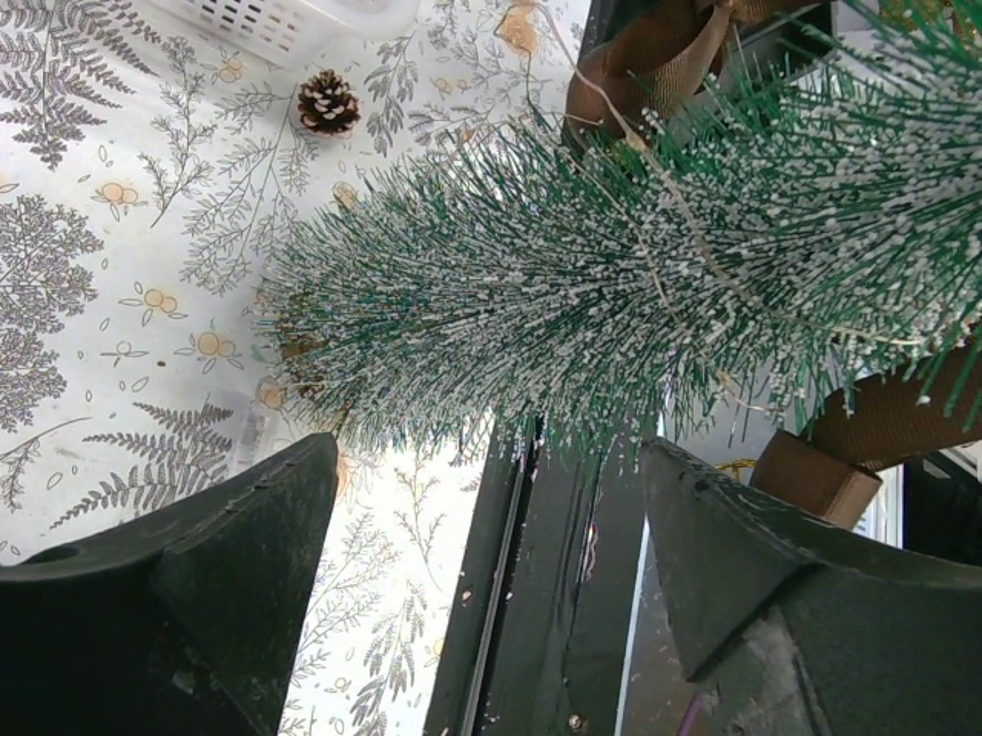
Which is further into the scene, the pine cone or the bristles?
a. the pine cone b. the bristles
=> a
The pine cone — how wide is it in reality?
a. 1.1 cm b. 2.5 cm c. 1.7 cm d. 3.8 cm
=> d
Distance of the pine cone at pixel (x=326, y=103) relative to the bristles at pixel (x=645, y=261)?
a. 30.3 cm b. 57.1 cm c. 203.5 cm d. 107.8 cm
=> a
